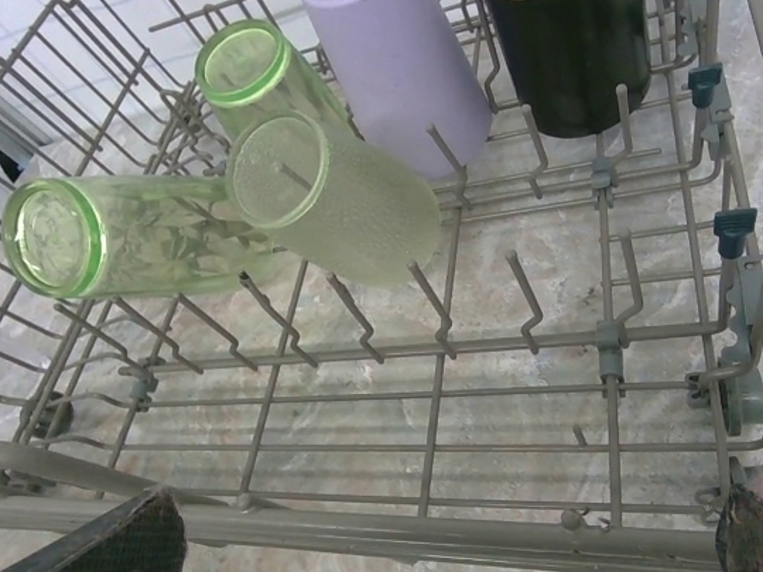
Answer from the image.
Which way, right or left, should you tell someone standing behind the camera and facing the same way to turn so the black mug is straight ahead?

right

Suppose the gripper grabbed at its current spot and missed the black mug; from the camera's view, was the black mug to the right or left of the miss?

right

